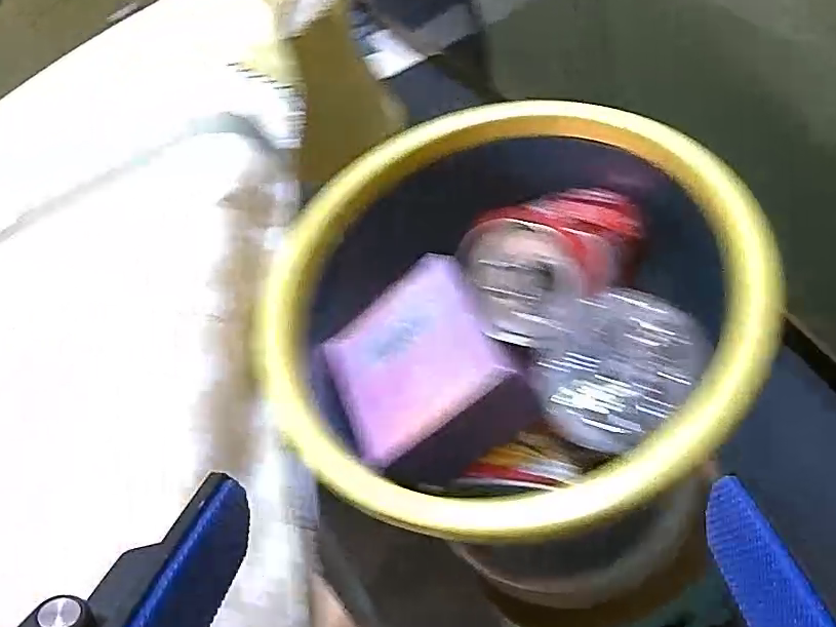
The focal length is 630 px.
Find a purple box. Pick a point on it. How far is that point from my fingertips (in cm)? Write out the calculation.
Where the fingertips would meet: pixel (474, 490), depth: about 12.9 cm
Purple box: pixel (427, 392), depth: about 28.1 cm
Forward = object depth - fingertip depth = 28.1 - 12.9 = 15.2 cm
Right of the fingertips: about -2.0 cm
Down from the fingertips: about -0.2 cm
Distance = sqrt(forward^2 + right^2 + down^2) = sqrt(15.2^2 + (-2.0)^2 + (-0.2)^2) = 15.3 cm
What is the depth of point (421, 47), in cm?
159.2
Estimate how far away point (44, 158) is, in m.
0.376
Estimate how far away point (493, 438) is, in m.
0.303
